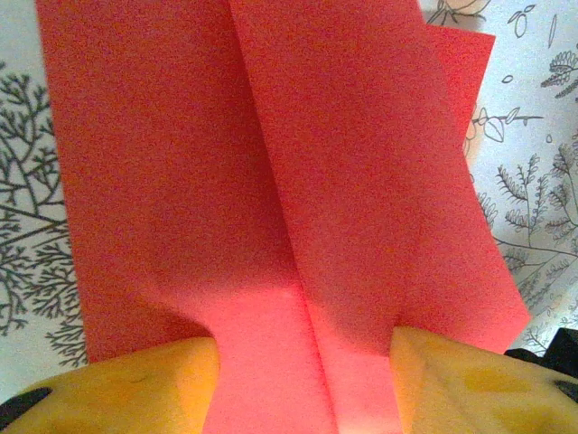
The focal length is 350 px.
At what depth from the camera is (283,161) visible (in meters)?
0.077

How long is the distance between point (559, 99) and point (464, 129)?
45mm

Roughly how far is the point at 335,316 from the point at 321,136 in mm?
49

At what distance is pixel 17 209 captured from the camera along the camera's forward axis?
60mm

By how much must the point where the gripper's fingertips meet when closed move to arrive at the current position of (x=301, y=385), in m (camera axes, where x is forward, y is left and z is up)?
(0.011, -0.001, -0.016)

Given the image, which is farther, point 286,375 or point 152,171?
point 286,375

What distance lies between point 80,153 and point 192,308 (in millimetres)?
41

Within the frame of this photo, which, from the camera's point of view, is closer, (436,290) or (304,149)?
(304,149)

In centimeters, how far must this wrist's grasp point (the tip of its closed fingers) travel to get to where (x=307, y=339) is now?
0.5

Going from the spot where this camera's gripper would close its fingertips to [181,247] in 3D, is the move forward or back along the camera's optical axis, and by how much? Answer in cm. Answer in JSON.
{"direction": "back", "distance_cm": 1.8}

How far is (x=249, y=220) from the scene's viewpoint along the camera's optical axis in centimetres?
8.0

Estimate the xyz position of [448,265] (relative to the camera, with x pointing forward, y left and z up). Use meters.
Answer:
(0.099, -0.044, -0.014)

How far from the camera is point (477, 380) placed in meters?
0.069

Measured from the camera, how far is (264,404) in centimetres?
10.2

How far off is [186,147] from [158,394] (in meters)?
0.046

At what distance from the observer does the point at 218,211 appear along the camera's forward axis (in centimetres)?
7.6

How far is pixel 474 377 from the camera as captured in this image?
0.227 feet

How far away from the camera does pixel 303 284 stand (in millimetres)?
91

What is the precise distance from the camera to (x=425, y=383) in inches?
2.71

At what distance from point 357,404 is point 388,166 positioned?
79mm

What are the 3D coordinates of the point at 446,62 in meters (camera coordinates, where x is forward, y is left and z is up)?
(0.085, -0.038, 0.038)

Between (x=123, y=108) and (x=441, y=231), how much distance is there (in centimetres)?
8.0

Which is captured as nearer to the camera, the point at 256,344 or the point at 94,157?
the point at 94,157

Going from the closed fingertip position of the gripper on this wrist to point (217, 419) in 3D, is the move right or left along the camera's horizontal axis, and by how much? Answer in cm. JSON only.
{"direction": "left", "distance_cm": 2.3}

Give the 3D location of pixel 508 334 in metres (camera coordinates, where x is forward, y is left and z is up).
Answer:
(0.118, -0.073, -0.039)
